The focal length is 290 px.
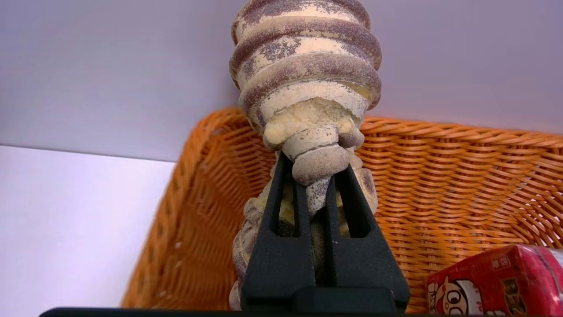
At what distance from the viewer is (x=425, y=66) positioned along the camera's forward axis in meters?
0.203

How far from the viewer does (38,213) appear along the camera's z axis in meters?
0.270

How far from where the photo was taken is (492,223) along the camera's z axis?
10.52 inches

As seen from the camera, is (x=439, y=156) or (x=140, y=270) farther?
(x=439, y=156)

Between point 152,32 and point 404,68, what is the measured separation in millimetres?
181

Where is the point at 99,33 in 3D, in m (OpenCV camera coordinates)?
(-0.133, -0.092, 0.204)

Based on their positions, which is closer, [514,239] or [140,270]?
[140,270]

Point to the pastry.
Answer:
(308,79)

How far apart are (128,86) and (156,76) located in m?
0.031

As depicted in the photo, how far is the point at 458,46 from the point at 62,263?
34.8cm

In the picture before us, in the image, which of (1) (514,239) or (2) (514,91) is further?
(1) (514,239)

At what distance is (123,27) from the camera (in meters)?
0.198

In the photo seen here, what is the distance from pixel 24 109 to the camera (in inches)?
10.84

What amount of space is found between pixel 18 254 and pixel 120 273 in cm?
9.4

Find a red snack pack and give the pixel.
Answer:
(493,285)

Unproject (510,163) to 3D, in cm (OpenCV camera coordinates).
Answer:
(18.0, 0.1, 22.5)

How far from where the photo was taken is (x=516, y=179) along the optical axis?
0.771 ft

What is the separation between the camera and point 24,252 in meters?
0.245

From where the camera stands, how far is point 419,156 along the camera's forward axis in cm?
22.7
